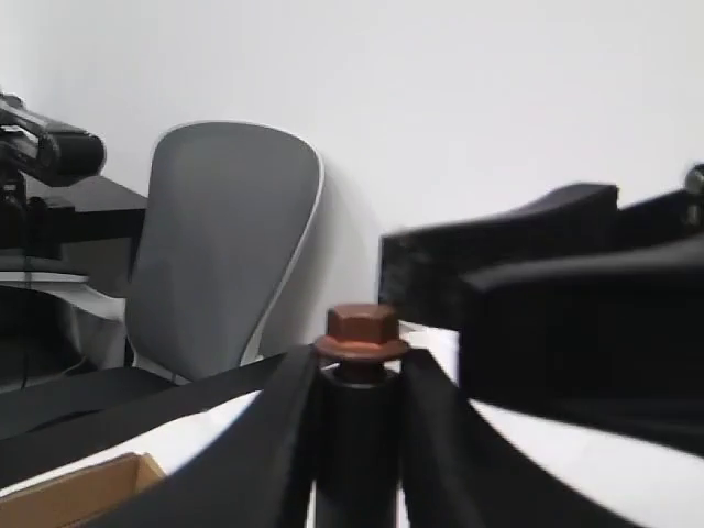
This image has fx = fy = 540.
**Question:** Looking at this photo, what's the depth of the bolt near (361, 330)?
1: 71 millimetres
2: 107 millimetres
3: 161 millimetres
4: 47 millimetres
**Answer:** 2: 107 millimetres

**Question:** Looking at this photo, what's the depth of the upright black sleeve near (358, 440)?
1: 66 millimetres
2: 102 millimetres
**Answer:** 2: 102 millimetres

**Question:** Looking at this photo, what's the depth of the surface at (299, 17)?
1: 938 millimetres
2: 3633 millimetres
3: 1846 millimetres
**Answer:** 1: 938 millimetres

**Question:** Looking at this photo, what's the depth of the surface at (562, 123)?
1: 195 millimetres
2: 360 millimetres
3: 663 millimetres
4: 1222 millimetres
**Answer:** 3: 663 millimetres

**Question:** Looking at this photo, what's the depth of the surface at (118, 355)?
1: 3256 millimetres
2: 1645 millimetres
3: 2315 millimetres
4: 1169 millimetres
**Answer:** 2: 1645 millimetres

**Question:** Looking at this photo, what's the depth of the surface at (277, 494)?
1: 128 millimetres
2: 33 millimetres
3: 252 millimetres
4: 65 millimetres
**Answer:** 4: 65 millimetres

